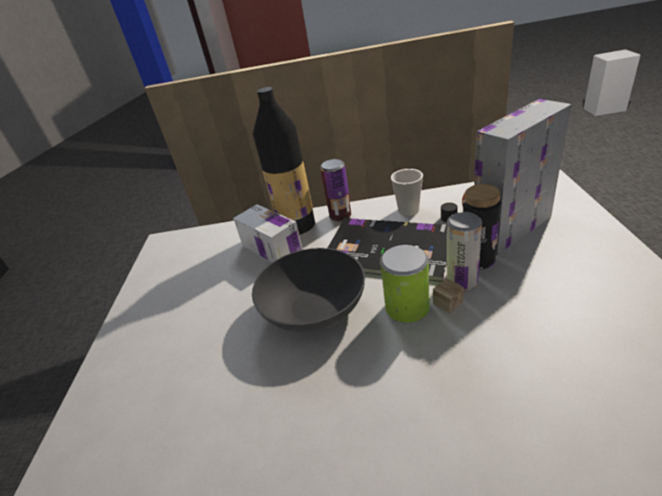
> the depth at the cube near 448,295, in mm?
Approximately 688 millimeters
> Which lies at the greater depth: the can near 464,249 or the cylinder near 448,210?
The cylinder
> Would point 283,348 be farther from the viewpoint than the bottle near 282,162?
No
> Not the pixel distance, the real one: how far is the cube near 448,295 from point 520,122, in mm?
Approximately 312 millimeters
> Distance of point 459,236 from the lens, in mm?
Approximately 669 millimeters
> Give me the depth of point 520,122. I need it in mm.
Approximately 708 millimeters
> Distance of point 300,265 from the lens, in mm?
Approximately 812 millimeters
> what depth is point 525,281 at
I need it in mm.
Approximately 736 millimeters
